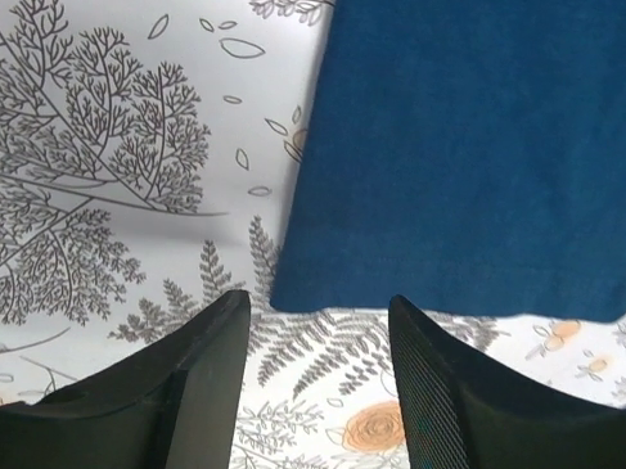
What is the distance between the camera and point (523, 179)? 6.7 inches.
From this vantage point, how far off is point (199, 260)? 6.6 inches.
From the camera, how far is point (99, 330)? 7.0 inches.
Tell me the distance from the camera to point (453, 149). 6.3 inches.
What distance is point (175, 3) from the camera at? 4.9 inches.
Of point (265, 312) and point (59, 12), which one is farther from the camera? Point (265, 312).
I need the actual distance from point (265, 312) to point (523, 179), not the on-screen one. 4.0 inches.
